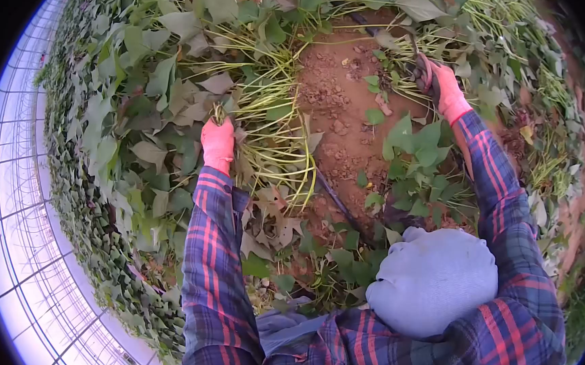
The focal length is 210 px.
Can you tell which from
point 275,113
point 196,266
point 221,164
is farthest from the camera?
point 275,113

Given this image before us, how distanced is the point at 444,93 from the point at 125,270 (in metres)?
1.59

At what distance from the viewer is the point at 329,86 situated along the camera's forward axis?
484 mm

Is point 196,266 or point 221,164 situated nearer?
point 196,266

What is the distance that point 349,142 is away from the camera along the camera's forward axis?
516 mm

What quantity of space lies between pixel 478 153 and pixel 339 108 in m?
0.35

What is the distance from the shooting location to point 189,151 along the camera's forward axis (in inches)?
16.92

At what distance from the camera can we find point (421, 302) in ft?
0.41

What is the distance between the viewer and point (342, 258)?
16.73 inches

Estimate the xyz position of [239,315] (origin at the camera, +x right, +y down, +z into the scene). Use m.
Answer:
(-0.071, 0.171, 0.227)

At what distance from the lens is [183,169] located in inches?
17.08

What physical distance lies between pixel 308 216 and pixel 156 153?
416 millimetres

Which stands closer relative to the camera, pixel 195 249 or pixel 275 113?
pixel 195 249

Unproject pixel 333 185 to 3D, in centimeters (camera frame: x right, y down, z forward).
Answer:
(11.2, 0.9, 57.4)

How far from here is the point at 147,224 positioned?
0.46 meters

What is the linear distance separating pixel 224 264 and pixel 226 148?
20.6 cm

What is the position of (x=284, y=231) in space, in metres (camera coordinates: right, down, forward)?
(-0.021, 0.124, 0.522)

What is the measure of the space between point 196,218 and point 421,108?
54.0cm

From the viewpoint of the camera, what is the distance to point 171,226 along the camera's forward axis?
0.46m

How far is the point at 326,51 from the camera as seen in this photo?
0.46m

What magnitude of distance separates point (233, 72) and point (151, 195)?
0.34 m

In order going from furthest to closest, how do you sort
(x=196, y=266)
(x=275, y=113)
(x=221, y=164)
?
(x=275, y=113) > (x=221, y=164) > (x=196, y=266)
